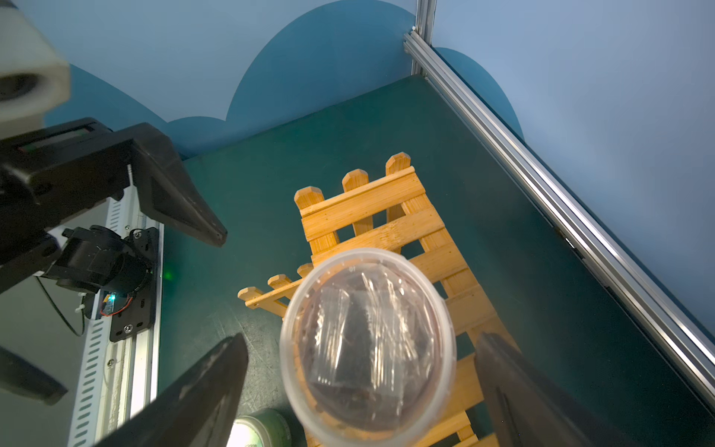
- sideways offset the container @ column 368, row 349 vs gripper
(Unit: cm)
- 0.3 cm to the right.
